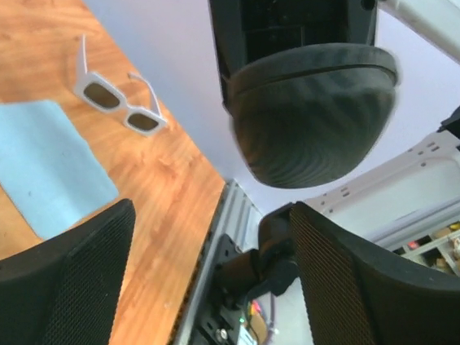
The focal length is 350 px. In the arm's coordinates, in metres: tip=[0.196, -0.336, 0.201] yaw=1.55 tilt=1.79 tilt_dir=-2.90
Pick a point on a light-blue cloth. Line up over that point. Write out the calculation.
Light-blue cloth: at (29, 144)
Spot straight below the gripper: (210, 206)
Gap right in the image ≈ -0.070 m
Gap up in the image ≈ 0.191 m
Image right, in the arm's axes = (cos(yaw), sin(yaw)) = (cos(1.55), sin(1.55)) = (0.021, 1.000)
Image up, in the arm's axes = (-sin(yaw), cos(yaw)) = (-1.000, 0.021)
Move = gap right * image right + gap up * image up = -0.070 * (0.021, 1.000) + 0.191 * (-1.000, 0.021) = (-0.192, -0.066) m
Target = tip + move = (0.196, -0.336) + (-0.192, -0.066) = (0.004, -0.402) m
Length of the move = sqrt((-0.192)^2 + (-0.066)^2) = 0.203 m
Lined up already (within 0.02 m)? 0.203 >= 0.02, so no
